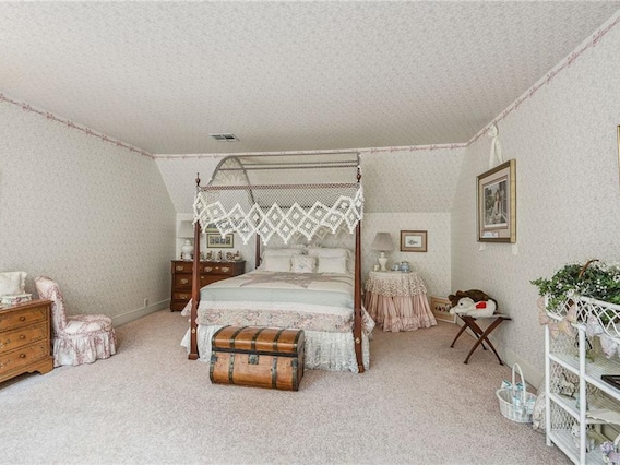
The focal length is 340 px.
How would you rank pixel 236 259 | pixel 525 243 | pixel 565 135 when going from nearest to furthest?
pixel 565 135 < pixel 525 243 < pixel 236 259

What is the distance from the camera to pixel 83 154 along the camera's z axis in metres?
4.16

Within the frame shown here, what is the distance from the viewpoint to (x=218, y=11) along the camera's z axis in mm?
2013

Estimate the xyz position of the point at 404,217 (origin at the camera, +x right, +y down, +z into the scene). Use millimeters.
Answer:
(1629, -254, 5909)

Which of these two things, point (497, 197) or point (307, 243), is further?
point (307, 243)

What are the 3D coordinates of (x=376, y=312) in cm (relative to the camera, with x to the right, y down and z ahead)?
(98, 120, 505)

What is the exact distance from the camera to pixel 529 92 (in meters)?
3.12

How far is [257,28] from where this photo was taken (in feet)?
7.22

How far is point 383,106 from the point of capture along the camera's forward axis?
350cm

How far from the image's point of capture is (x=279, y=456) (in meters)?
2.04

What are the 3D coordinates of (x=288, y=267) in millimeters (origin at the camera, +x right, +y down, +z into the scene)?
(-332, 542, 5107)

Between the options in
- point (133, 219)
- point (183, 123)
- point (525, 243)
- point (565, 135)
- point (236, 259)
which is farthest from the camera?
point (236, 259)

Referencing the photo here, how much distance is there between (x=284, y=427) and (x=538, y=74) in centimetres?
342

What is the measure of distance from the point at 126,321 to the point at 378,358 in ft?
12.1

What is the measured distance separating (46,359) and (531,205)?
15.6 ft

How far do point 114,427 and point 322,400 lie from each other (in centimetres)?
155

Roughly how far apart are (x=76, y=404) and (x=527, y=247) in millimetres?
4060

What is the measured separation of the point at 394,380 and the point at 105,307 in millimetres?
3871

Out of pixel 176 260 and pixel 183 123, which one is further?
pixel 176 260

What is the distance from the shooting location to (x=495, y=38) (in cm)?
234

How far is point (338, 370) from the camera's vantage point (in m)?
3.39

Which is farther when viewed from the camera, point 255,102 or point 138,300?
point 138,300

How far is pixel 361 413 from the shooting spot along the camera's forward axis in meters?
2.57
